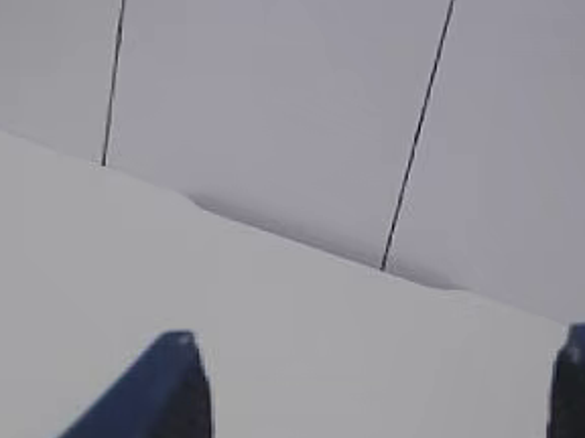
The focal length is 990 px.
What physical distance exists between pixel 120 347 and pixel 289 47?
1.327 feet

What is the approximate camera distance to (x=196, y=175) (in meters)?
1.337

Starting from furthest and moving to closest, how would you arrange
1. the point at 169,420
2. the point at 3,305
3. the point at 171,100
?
the point at 171,100, the point at 3,305, the point at 169,420

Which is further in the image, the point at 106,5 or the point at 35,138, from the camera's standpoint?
the point at 35,138

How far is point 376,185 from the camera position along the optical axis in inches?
48.61

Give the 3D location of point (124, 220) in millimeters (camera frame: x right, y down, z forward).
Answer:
(-210, 0, 1286)

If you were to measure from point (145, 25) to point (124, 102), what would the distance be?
0.116 m

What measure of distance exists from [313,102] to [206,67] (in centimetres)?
14.7

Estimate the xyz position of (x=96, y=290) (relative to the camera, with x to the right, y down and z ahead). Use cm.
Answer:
(-21.5, 7.8, 113.8)

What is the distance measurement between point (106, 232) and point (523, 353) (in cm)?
52.4

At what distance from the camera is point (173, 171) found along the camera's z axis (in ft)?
4.419

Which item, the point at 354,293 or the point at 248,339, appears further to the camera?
the point at 354,293

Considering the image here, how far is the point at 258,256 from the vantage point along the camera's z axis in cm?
126.2

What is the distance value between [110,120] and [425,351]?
52.8 cm

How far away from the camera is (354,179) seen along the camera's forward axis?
4.080 feet

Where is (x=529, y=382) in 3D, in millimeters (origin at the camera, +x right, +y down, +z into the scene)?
(266, 184, 1117)

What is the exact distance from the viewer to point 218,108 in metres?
1.278

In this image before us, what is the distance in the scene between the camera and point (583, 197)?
113.7 cm

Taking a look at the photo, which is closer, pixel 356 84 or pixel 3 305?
pixel 3 305

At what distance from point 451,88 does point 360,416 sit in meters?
0.388

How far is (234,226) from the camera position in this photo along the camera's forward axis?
131.7 centimetres

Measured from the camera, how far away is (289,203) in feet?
4.257

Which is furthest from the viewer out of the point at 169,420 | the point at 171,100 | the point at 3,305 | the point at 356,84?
the point at 171,100
